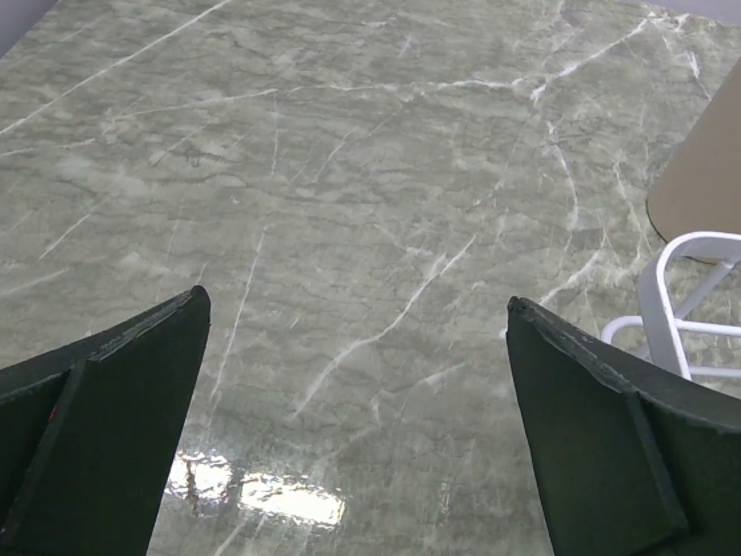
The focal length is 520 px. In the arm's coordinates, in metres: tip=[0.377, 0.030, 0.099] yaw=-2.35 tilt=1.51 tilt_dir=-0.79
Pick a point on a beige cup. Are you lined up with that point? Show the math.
Beige cup: pixel (735, 178)
Spot straight below the gripper: (335, 405)
Offset right in the picture ≈ 0.176 m
Offset up in the picture ≈ 0.095 m
Picture right, in the arm's axes = (cos(yaw), sin(yaw)) = (cos(-2.35), sin(-2.35)) = (-0.703, -0.711)
Picture up, in the arm's axes = (-sin(yaw), cos(yaw)) = (0.711, -0.703)
Move = offset right × picture right + offset up × picture up = 0.176 × (-0.703, -0.711) + 0.095 × (0.711, -0.703) = (-0.056, -0.192) m
Goal = tip + move = (0.377, 0.030) + (-0.056, -0.192) = (0.321, -0.162) m
Length of the move = √((-0.056)² + (-0.192)²) = 0.200 m
Lined up (within 0.02 m)? 0.200 ≥ 0.02, so no
